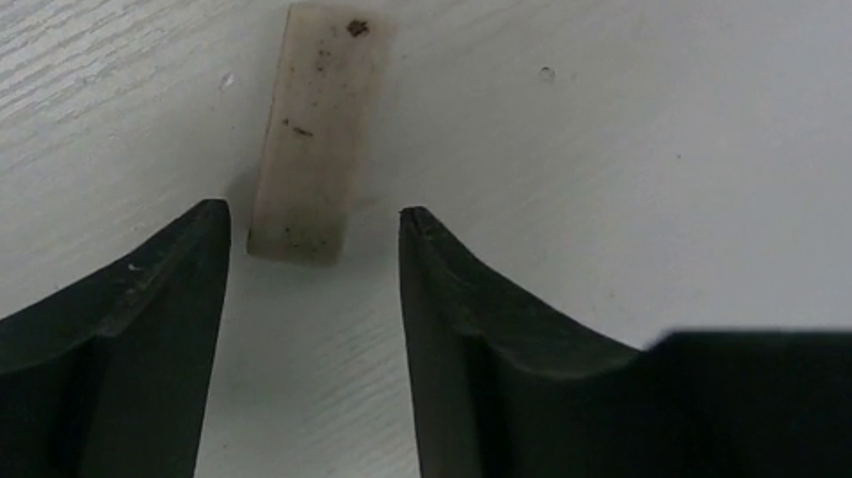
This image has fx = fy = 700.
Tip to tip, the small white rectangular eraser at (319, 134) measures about 5.6 centimetres.
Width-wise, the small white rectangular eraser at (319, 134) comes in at 2.0 centimetres.
